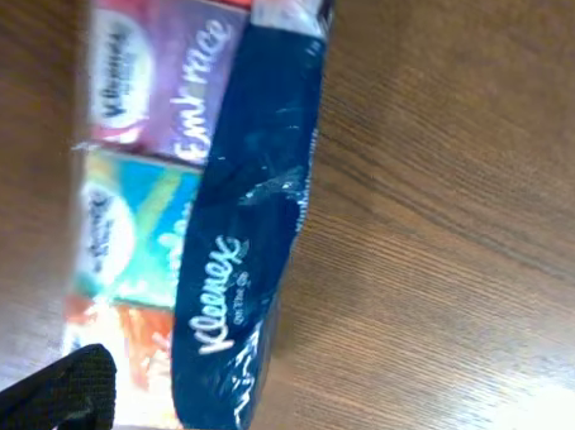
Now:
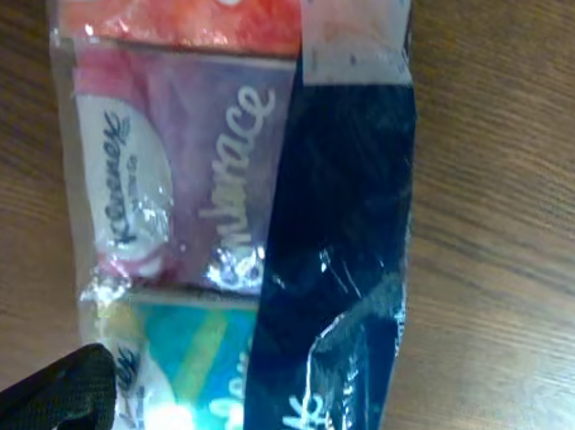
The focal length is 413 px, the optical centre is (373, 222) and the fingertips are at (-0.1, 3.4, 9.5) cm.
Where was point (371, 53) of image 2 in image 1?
[296, 12]
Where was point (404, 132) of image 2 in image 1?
[315, 68]
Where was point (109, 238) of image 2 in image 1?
[100, 111]
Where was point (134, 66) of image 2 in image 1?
out of view
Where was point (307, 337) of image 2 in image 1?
[234, 196]
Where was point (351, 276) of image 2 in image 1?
[270, 160]
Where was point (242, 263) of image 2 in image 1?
[195, 139]
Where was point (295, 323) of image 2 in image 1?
[226, 183]
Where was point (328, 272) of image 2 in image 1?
[254, 154]
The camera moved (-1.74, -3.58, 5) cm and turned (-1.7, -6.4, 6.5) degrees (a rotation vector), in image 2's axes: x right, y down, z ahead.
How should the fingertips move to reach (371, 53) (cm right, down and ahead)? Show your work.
Same point in image 1: (296, 12)
Lens distortion: small
Without the rotation = (296, 12) rotated by (1.7, 6.4, -6.5) degrees = (318, 8)
Parallax in x = 318 - 371 = -53 px
Pixels from centre = 318 - 373 = -55 px
Depth = (focal length · move right - pixels from centre · move ahead) / parallax = (413 · (-1.74) - (-55) · 5) / (-53) = (-718.62 - (-275)) / (-53) = -443.62 / (-53) = 8.4 cm
Right of the camera = (x - centre x) · depth / focal length = (371 - 373) · 8.4 / 413 = 0.0 cm
Down from the camera = (y - centre y) · depth / focal length = (53 - 222) · 8.4 / 413 = -3.4 cm
From the fingertips = (right, down, depth) - fingertips = (0.0, -3.4, 8.4) - (-0.1, 3.4, 9.5) = (0.1, -6.8, -1.1) cm
Is that point where the fingertips would close? no
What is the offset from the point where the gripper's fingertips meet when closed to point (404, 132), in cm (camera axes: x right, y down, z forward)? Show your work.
Same point in image 1: (315, 68)
Lens distortion: small
Without the rotation = (315, 68) rotated by (1.7, 6.4, -6.5) degrees = (343, 61)
Parallax in y = 61 - 132 = -71 px
Pixels from centre = 61 - 222 = -161 px
Depth = (focal length · move down - pixels from centre · move ahead) / parallax = (413 · (-3.58) - (-161) · 5) / (-71) = (-1478.54 - (-805)) / (-71) = -673.54 / (-71) = 9.5 cm
Right of the camera = (x - centre x) · depth / focal length = (404 - 373) · 9.5 / 413 = 0.7 cm
Down from the camera = (y - centre y) · depth / focal length = (132 - 222) · 9.5 / 413 = -2.1 cm
From the fingertips = (right, down, depth) - fingertips = (0.7, -2.1, 9.5) - (-0.1, 3.4, 9.5) = (0.8, -5.5, 0.0) cm
Is that point where the fingertips would close? no
